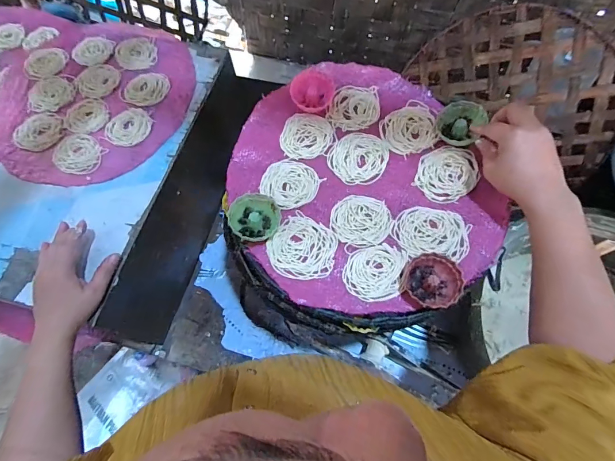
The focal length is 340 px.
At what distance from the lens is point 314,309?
0.383 metres

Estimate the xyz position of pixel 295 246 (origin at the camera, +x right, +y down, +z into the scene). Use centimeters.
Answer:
(-1.4, 1.9, 41.6)

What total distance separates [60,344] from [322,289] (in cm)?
31.8

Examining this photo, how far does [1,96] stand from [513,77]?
895mm

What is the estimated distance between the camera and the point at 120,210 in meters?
0.515

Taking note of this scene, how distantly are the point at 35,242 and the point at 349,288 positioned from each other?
456mm

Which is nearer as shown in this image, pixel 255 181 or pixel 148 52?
pixel 255 181

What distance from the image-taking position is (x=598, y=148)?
1.982ft

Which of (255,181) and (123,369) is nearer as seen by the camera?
(255,181)

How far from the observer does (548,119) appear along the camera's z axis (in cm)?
61.0

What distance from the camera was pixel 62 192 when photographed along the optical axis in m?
0.530

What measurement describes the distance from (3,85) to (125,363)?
41.37 inches

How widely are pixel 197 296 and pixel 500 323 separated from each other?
576 mm

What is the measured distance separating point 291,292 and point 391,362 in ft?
1.069

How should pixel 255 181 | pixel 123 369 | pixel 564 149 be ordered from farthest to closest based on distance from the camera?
1. pixel 123 369
2. pixel 564 149
3. pixel 255 181

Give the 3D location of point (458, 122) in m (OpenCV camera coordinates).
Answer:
(0.200, -0.143, 0.455)

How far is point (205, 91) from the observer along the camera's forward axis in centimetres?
61.2

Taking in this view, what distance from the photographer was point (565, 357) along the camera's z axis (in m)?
0.315

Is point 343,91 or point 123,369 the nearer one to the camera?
point 343,91

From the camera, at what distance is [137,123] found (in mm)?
577

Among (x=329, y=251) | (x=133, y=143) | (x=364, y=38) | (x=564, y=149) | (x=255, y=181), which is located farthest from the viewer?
(x=364, y=38)

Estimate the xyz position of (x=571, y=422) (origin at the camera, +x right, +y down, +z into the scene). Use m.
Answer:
(0.210, 0.152, 0.273)

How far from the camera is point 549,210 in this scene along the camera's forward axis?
0.358 metres
